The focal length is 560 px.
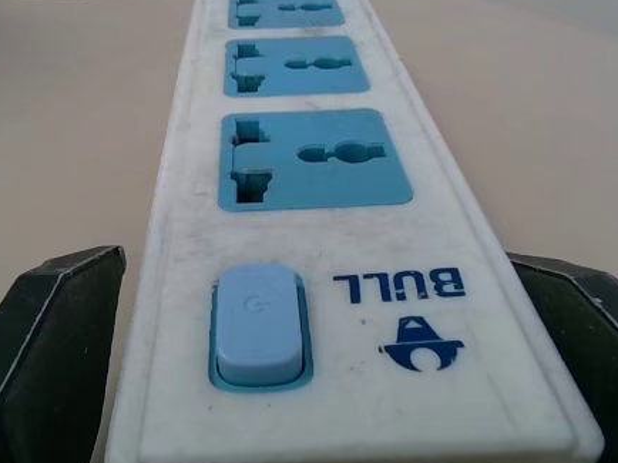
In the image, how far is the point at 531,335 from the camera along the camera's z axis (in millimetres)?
73

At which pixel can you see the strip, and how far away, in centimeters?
(359, 247), 8.5 centimeters

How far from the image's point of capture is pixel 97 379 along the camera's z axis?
0.08 metres

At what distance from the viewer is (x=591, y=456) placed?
6.5cm

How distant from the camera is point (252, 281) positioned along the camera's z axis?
74mm

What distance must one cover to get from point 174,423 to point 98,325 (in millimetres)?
29

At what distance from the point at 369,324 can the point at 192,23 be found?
0.11 m

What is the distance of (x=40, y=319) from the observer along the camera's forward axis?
6.6 centimetres

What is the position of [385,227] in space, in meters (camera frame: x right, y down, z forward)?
(0.011, -0.001, 0.088)

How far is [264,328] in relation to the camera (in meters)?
0.07

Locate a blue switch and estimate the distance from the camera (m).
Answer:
(259, 325), 0.069 m

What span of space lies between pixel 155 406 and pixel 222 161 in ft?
0.16

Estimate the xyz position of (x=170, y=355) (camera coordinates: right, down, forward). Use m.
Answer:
(-0.017, 0.015, 0.069)

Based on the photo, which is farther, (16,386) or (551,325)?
(551,325)

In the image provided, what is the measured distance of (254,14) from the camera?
155 mm

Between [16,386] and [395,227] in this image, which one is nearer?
[16,386]

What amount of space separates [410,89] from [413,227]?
0.162 ft

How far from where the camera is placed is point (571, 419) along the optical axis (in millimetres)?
65
